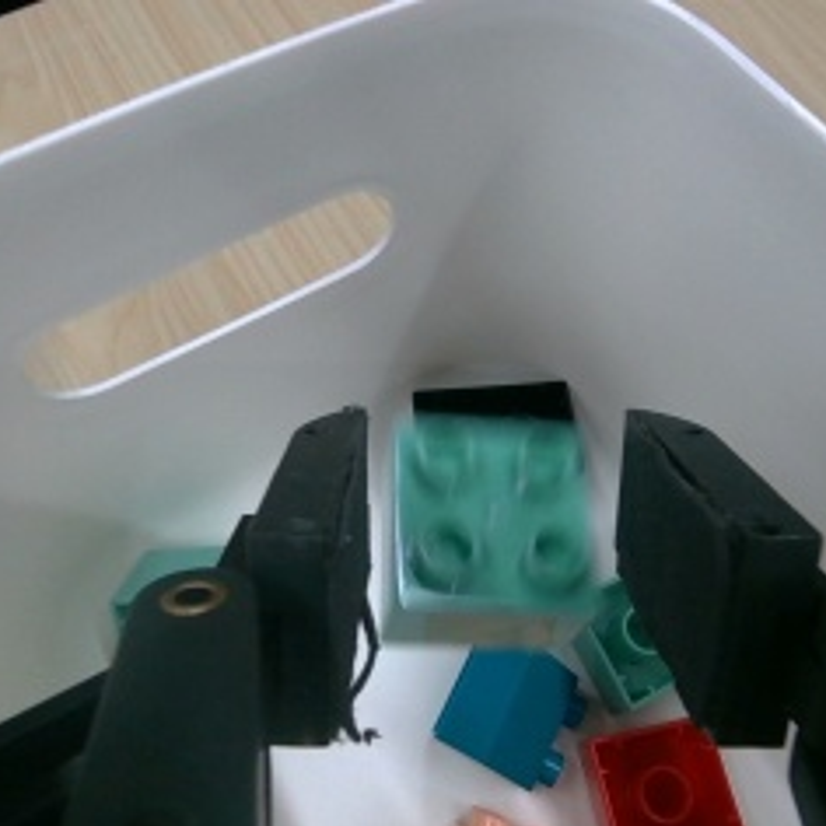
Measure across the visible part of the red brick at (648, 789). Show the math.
Actual span ~ 3.2 cm
Edges: (600, 799), (727, 775)
Span in the image = sqrt((727 - 600)**2 + (799 - 775)**2) = 129 px
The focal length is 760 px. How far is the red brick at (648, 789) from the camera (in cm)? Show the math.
Depth = focal length * actual span / span in the image = 760 * 3.2 / 129 = 18.9 cm
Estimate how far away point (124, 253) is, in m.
0.14
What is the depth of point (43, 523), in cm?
18.7
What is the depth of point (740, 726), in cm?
7.5
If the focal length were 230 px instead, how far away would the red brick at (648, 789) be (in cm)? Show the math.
Depth = focal length * actual span / span in the image = 230 * 3.2 / 129 = 5.7 cm
